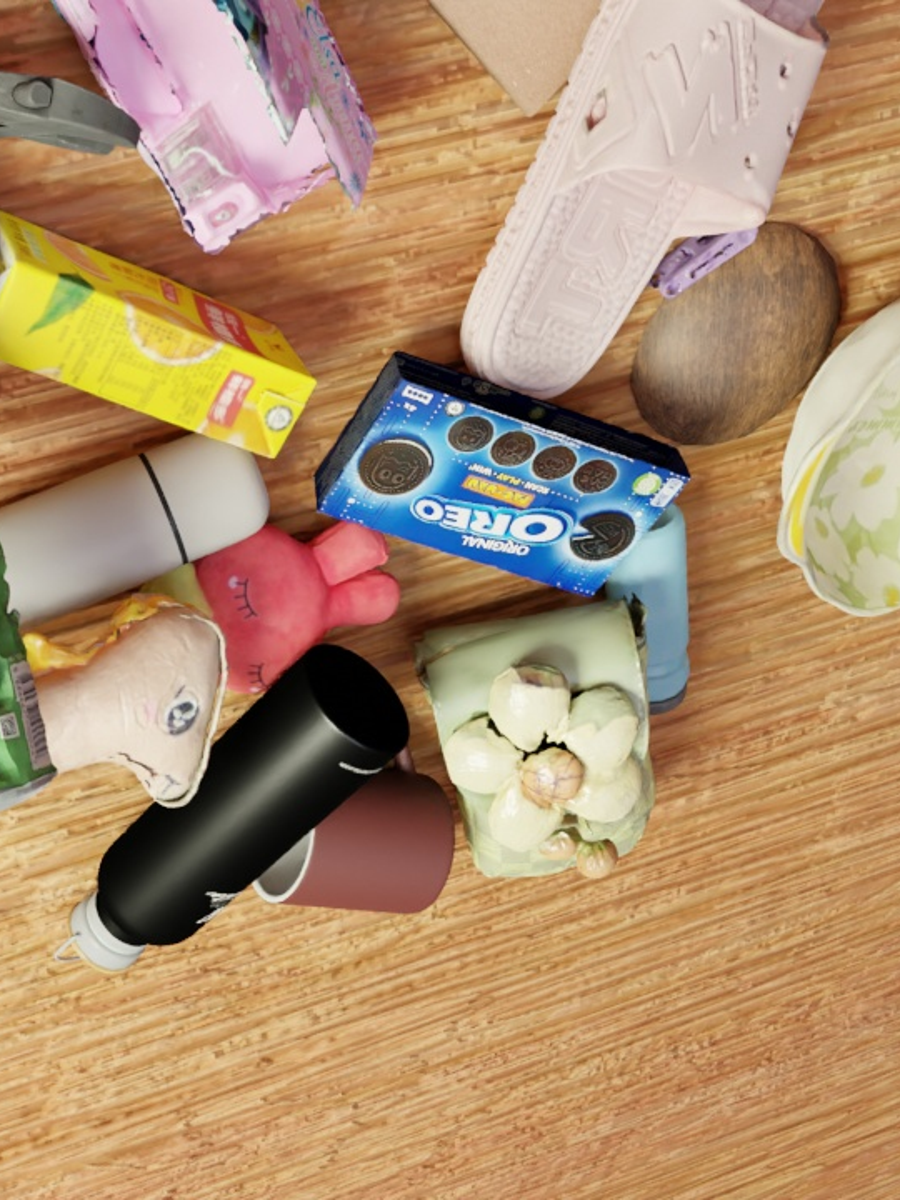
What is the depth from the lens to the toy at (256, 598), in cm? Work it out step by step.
Opposite edges: (142, 588), (400, 596)
Physical size across the view ≈ 11.8 cm
Size in the image = √((400 - 142)² + (596 - 588)²) = 258 px
Focal length ≈ 1530 px
Depth = focal length · physical size / size in the image = 1530 · 11.8 / 258 = 70.0 cm
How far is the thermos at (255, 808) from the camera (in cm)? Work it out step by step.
Opposite edges: (88, 962), (381, 674)
Physical size across the view ≈ 19.8 cm
Size in the image = √((381 - 88)² + (962 - 674)²) = 411 px
Depth = focal length · physical size / size in the image = 1530 · 19.8 / 411 = 73.7 cm
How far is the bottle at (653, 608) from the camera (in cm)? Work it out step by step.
Opposite edges: (662, 512), (669, 710)
Physical size across the view ≈ 10.2 cm
Size in the image = √((669 - 662)² + (710 - 512)²) = 198 px
Depth = focal length · physical size / size in the image = 1530 · 10.2 / 198 = 78.8 cm
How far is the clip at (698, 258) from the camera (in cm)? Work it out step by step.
Opposite edges: (659, 292), (757, 226)
Physical size across the view ≈ 5.3 cm
Size in the image = √((757 - 659)² + (292 - 226)²) = 118 px
Depth = focal length · physical size / size in the image = 1530 · 5.3 / 118 = 68.7 cm
